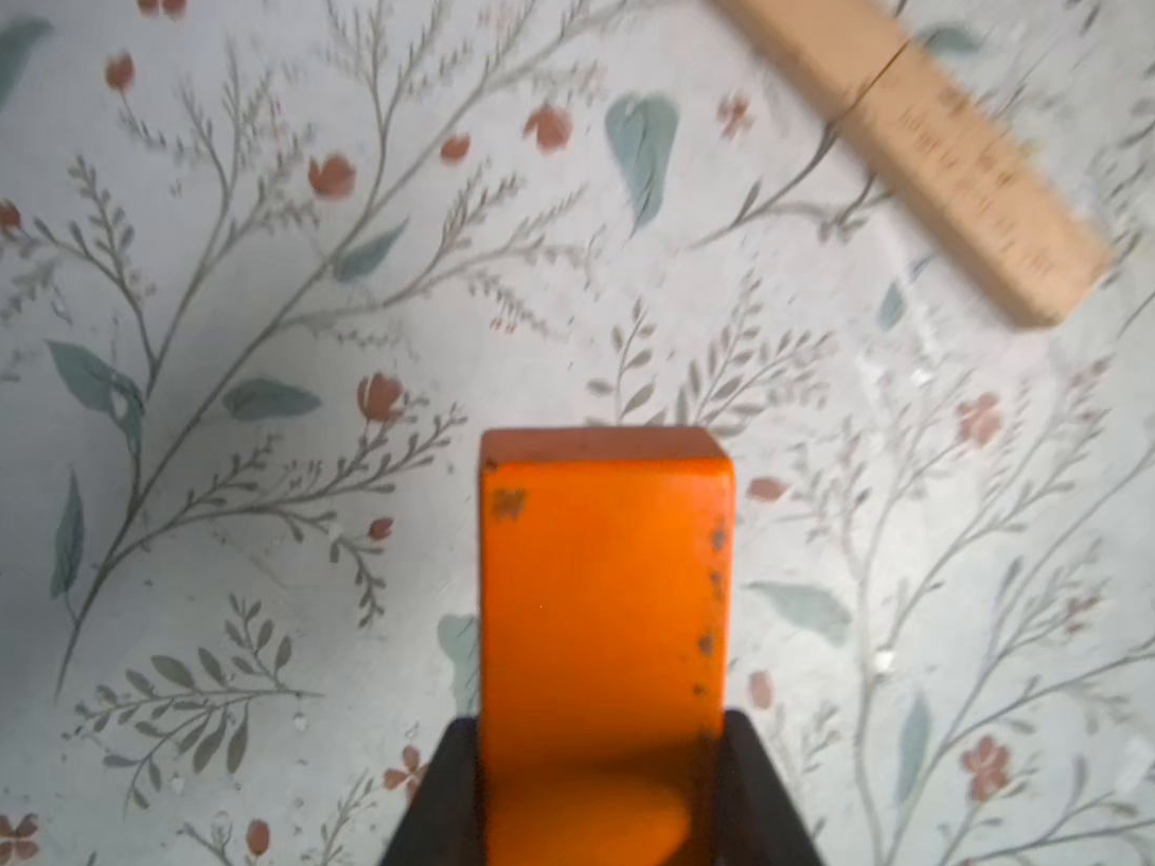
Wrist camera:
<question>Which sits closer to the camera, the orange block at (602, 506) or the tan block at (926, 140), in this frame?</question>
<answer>orange block</answer>
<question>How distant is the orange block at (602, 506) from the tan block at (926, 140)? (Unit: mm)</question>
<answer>153</answer>
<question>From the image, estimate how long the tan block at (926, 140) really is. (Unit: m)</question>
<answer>0.073</answer>
